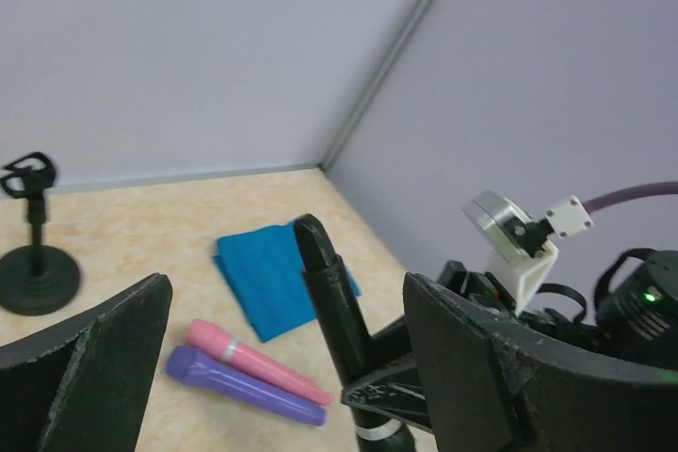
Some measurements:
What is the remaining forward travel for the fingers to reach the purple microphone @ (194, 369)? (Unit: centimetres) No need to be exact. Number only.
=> 11
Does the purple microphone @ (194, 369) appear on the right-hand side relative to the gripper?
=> no
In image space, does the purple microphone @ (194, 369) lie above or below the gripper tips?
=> below
